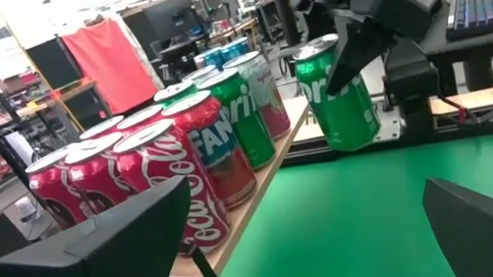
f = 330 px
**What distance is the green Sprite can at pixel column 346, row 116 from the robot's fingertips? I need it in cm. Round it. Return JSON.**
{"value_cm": 25}

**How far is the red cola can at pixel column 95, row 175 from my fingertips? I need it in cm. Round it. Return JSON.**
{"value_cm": 25}

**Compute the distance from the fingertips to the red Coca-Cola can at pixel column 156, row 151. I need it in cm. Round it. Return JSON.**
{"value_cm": 19}

